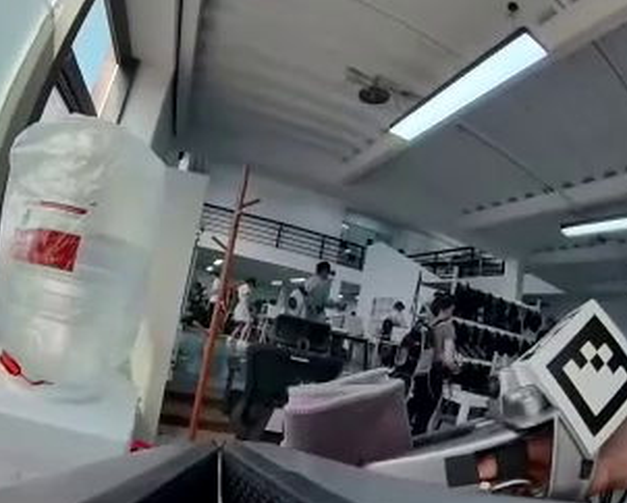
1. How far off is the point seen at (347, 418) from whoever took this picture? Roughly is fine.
0.2 metres
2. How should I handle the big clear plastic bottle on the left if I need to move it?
Lift it with both hands and keep it steady, since it is bulky and could be heavy.
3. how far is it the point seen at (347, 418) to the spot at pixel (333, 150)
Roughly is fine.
3.5 metres
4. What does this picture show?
It shows a busy indoor workspace with several people in the background, a large plastic-wrapped water bottle on the left, a tall reddish-brown wooden stand, and a black-and-white square marker on the right.
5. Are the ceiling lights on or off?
They are on.
